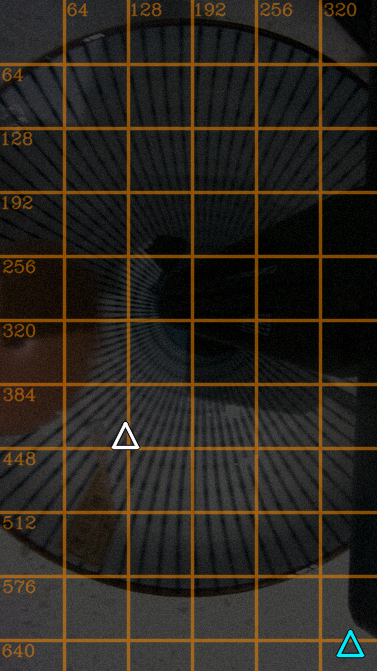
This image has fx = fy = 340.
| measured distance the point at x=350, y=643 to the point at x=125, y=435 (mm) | 120 |
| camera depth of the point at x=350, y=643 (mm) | 130 |
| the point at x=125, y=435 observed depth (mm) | 127 |
